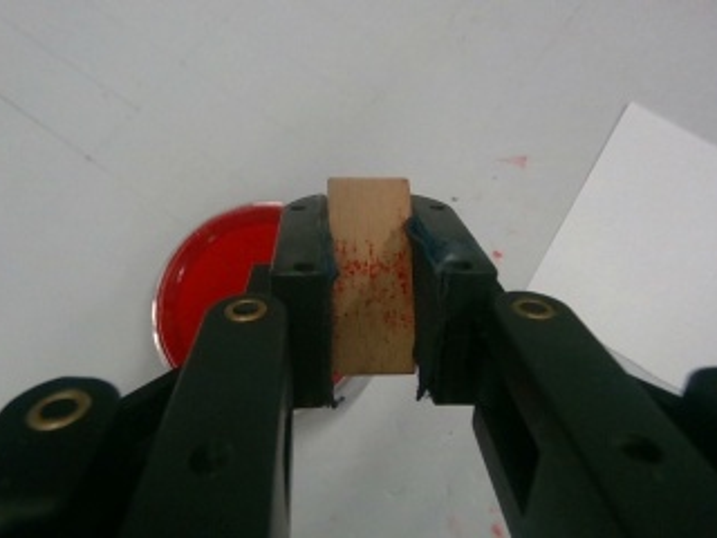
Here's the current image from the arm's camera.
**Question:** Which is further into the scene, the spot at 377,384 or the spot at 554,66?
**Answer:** spot at 554,66

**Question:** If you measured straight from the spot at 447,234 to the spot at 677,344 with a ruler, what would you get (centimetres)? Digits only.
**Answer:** 14.0

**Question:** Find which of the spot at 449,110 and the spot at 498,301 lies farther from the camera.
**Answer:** spot at 449,110

